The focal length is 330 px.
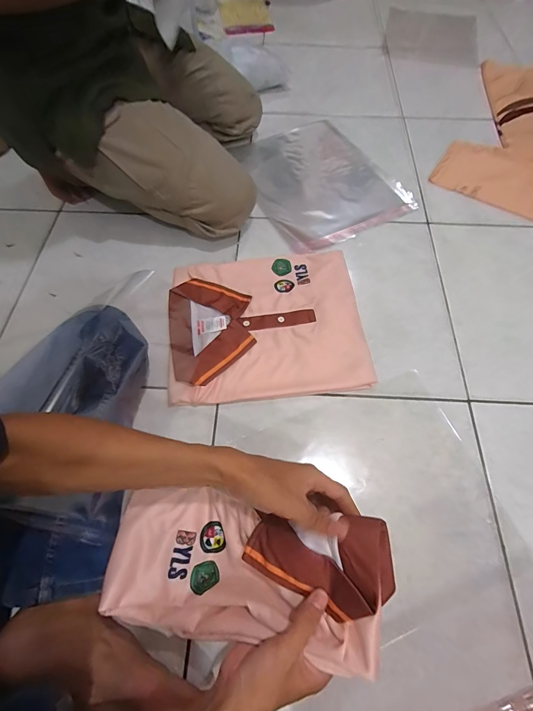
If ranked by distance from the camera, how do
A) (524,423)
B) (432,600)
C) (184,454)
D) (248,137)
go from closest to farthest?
(184,454) → (432,600) → (524,423) → (248,137)

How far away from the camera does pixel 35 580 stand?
0.36 metres

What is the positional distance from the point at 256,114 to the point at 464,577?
94.4 cm

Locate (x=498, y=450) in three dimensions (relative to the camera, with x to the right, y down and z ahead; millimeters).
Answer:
(347, 141, 499)

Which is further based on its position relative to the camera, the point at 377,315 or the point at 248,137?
the point at 248,137

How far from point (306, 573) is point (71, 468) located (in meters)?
0.26

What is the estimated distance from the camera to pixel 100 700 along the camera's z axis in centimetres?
34.7

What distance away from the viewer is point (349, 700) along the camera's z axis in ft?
1.24

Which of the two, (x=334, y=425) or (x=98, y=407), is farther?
(x=334, y=425)

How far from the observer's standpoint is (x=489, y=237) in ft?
2.25

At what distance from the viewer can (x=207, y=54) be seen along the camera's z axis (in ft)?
2.19

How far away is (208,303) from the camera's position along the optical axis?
0.60 metres

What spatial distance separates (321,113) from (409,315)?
2.256 feet

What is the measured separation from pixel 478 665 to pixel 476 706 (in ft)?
0.12

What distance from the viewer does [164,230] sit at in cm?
70.5

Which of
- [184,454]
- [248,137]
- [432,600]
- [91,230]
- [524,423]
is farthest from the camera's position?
[248,137]

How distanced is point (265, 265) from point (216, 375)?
0.25 m

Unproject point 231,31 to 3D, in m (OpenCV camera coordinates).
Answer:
(-0.112, -1.037, 1.069)

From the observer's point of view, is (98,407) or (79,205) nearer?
(98,407)

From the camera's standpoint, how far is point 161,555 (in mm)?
399

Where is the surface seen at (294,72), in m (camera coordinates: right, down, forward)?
(0.078, -0.781, 0.924)

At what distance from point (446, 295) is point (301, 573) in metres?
0.52

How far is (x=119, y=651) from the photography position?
365mm
